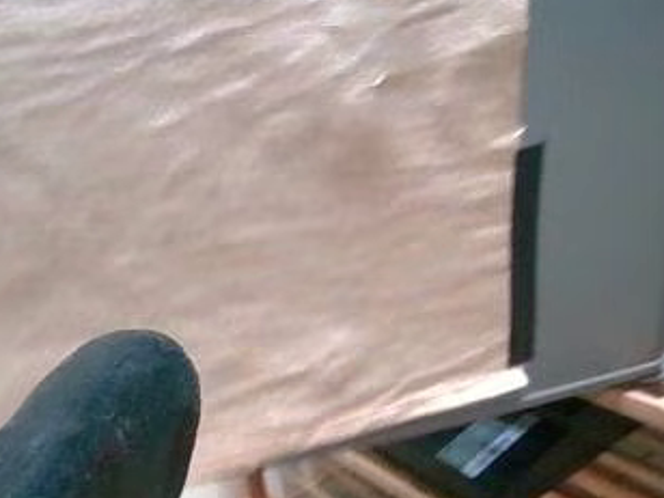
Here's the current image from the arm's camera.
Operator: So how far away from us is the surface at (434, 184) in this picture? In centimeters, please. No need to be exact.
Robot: About 39 centimeters from the camera.
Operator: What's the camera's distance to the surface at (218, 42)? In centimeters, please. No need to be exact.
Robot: It's 34 centimeters away.
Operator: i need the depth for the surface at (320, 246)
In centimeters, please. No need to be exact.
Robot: It's 38 centimeters away.
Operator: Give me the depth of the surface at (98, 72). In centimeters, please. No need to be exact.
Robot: Roughly 33 centimeters.
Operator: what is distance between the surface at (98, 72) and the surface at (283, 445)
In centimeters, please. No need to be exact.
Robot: Estimated: 18 centimeters.
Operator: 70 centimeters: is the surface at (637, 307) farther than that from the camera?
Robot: No.
